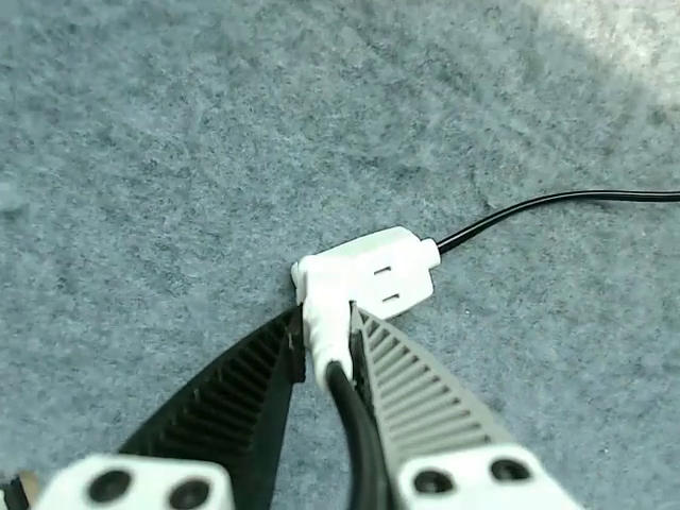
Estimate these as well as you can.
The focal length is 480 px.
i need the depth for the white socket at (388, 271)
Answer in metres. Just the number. 0.176
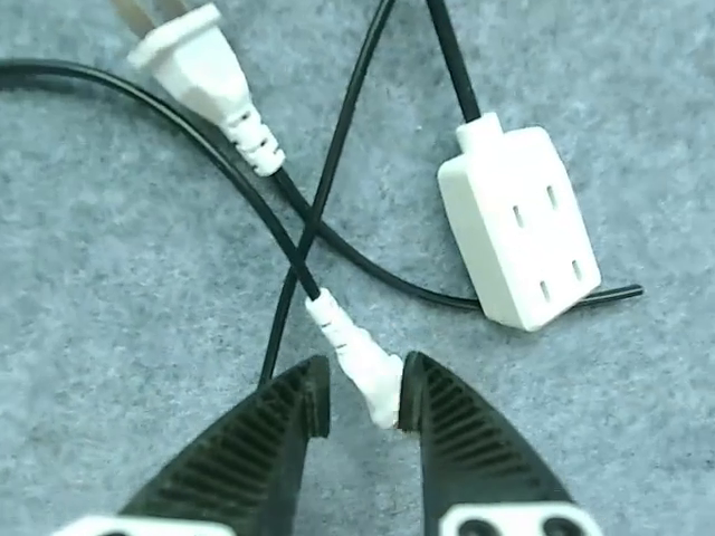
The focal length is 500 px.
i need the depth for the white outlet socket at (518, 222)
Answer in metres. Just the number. 0.135
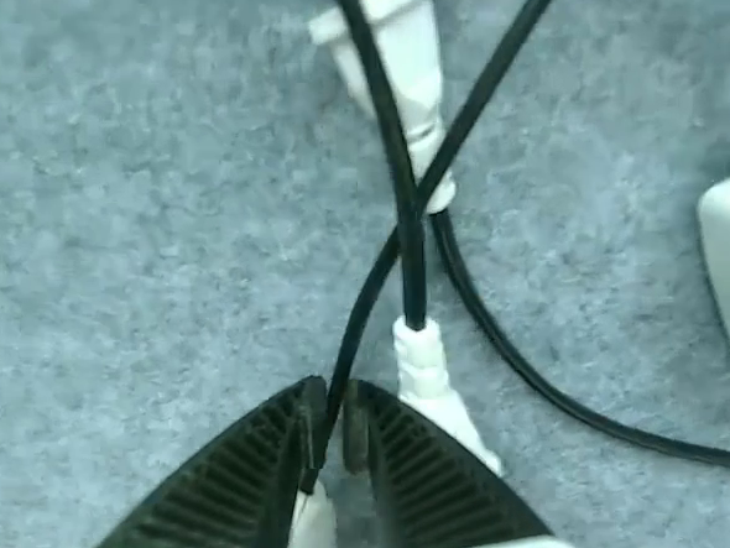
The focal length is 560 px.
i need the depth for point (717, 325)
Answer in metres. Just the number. 0.123
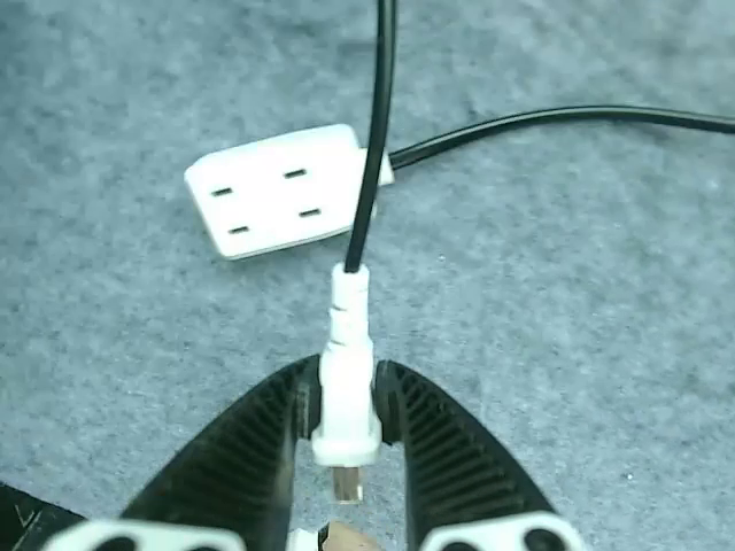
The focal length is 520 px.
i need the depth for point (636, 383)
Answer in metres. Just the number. 0.199
